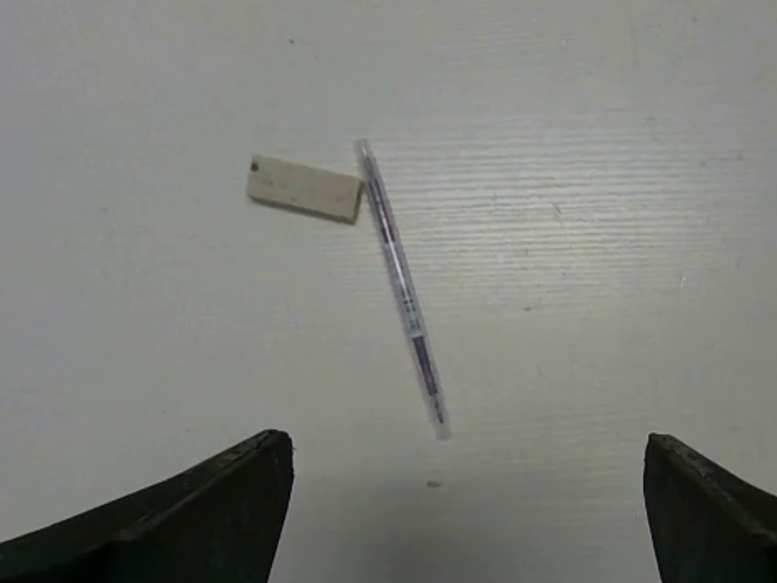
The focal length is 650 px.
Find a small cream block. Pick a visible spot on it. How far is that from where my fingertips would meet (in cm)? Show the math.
Where the fingertips would meet: at (464, 447), depth ≈ 14.9 cm
Small cream block: at (325, 194), depth ≈ 31.4 cm
Forward = object depth − fingertip depth = 31.4 − 14.9 = 16.5 cm
Right of the fingertips ≈ -7.3 cm
Down from the fingertips ≈ -10.4 cm
Total distance = √(forward² + right² + down²) = √(16.5² + (-7.3)² + (-10.4)²) = 20.8 cm
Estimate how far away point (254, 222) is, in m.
0.324
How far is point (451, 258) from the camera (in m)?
0.327
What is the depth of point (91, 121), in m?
0.319
